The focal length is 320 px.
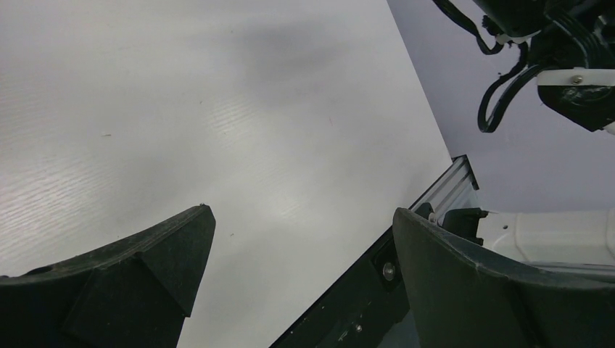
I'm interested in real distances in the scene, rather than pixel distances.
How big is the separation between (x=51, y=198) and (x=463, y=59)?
73.8 cm

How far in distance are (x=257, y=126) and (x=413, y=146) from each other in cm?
35.0

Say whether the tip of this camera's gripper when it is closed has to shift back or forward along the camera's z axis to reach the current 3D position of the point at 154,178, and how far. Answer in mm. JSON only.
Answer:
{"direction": "forward", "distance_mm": 188}

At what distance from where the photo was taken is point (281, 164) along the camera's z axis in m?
0.438

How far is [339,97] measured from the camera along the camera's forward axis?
1.735 feet

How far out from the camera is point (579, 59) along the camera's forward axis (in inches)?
7.33

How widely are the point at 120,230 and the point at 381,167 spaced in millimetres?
412

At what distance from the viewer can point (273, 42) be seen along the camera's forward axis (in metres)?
0.462

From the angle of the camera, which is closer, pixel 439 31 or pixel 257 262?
pixel 257 262

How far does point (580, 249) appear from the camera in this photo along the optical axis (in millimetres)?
358

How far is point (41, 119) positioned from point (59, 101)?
2.4 centimetres

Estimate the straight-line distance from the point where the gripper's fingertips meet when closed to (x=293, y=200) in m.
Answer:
0.293

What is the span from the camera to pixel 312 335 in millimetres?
425

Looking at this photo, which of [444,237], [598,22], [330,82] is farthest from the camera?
[330,82]

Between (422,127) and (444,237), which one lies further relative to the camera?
(422,127)

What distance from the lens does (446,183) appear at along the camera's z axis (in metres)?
0.694

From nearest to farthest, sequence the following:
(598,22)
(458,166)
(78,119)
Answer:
1. (598,22)
2. (78,119)
3. (458,166)

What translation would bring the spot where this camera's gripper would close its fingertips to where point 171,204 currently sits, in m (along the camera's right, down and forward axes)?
(-0.149, 0.012, 0.194)

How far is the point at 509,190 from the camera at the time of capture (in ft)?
2.394

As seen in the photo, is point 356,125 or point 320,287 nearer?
point 320,287

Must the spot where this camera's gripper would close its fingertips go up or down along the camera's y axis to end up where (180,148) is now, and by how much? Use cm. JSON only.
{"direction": "up", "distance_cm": 5.0}

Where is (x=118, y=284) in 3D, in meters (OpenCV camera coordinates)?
(-0.049, 0.027, 0.079)

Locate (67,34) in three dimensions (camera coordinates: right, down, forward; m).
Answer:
(-0.243, -0.142, 0.309)

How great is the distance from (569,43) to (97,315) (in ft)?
0.846

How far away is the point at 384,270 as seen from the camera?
0.523m

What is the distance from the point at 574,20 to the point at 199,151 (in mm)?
348

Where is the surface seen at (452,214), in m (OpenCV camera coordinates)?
(0.219, 0.058, 0.486)
